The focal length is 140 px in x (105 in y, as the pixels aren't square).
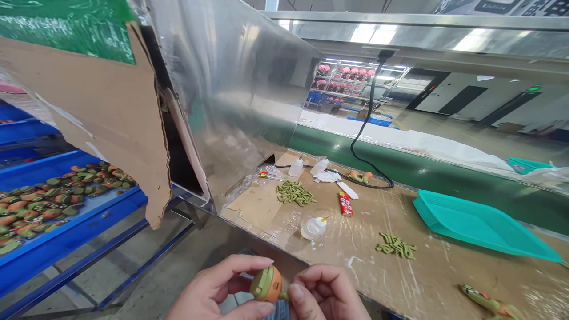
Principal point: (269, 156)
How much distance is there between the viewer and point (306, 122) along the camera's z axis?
95.1 centimetres

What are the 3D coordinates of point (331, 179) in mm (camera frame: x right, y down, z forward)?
(206, 100, 462)

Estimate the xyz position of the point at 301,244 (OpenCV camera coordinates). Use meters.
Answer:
(0.067, 0.241, 0.288)

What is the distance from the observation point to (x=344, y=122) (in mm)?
1111

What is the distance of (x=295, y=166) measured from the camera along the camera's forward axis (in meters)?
0.438

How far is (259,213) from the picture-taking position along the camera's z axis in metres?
0.332

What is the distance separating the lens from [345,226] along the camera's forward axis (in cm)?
33.9

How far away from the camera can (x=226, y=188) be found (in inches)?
10.97

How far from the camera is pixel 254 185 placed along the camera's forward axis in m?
0.408

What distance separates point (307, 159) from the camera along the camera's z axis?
1.870 ft

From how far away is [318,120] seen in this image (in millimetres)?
1040

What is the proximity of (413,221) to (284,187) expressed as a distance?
1.233 ft

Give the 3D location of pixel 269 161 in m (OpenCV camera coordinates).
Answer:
(0.002, 0.023, 0.494)
